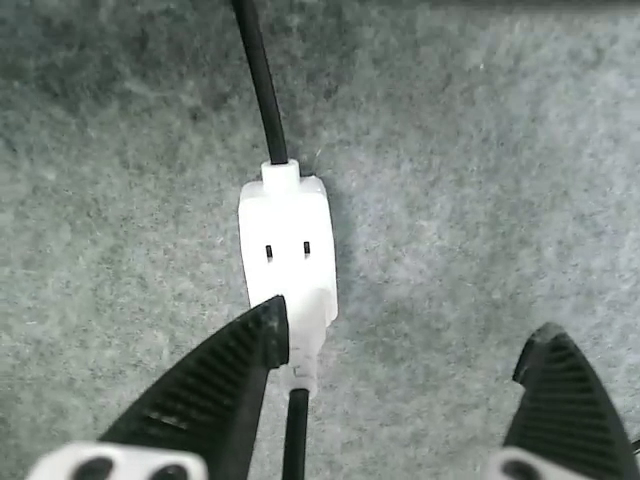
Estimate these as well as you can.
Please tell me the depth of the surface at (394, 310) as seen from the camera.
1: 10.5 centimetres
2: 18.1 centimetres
2
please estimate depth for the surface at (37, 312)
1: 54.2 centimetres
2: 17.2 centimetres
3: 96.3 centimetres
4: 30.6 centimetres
2
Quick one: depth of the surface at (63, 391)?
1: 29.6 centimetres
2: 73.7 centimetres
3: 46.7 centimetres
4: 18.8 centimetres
4
